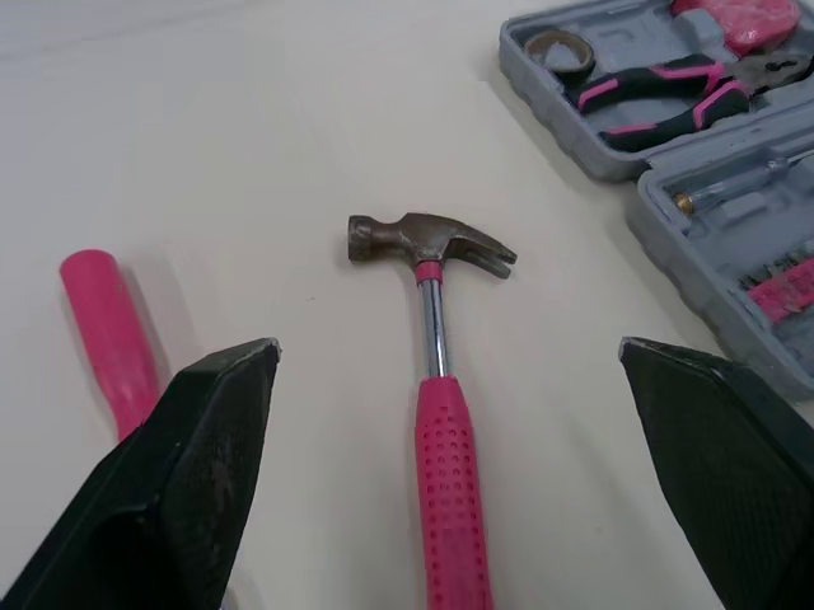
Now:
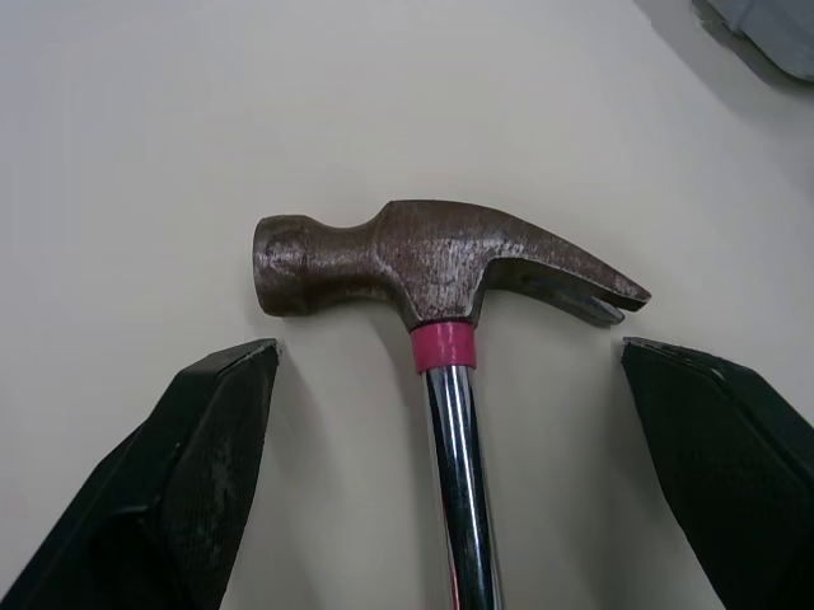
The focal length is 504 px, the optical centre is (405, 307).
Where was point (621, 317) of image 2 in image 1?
[509, 269]
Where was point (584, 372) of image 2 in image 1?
[491, 293]
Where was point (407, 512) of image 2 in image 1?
[409, 343]
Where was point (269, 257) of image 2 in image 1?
[355, 229]
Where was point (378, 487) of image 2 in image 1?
[396, 333]
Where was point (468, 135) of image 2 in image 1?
[443, 189]
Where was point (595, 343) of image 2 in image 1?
[497, 282]
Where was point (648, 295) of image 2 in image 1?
[518, 257]
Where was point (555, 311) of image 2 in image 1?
[479, 268]
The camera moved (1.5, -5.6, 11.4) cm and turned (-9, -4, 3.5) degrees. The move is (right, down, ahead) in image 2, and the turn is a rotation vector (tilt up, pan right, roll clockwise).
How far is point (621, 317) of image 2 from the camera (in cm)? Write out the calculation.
Same point in image 1: (509, 269)
Lens distortion: small
Corrected for the turn = (509, 269) rotated by (9, 4, -3.5) degrees = (544, 179)
Shift in y = 179 - 317 = -138 px
Pixels from centre = 179 - 307 = -128 px
Depth = (focal length × move down - pixels from centre × move ahead) / shift = (504 × (-5.6) - (-128) × 11.4) / (-138) = (-2822.4 - (-1459.2)) / (-138) = -1363.2 / (-138) = 9.9 cm
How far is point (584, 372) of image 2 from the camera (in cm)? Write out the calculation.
Same point in image 1: (491, 293)
Lens distortion: small
Corrected for the turn = (491, 293) rotated by (9, 4, -3.5) degrees = (526, 205)
Shift in y = 205 - 372 = -167 px
Pixels from centre = 205 - 307 = -102 px
Depth = (focal length × move down - pixels from centre × move ahead) / shift = (504 × (-5.6) - (-102) × 11.4) / (-167) = (-2822.4 - (-1162.8)) / (-167) = -1659.6 / (-167) = 9.9 cm
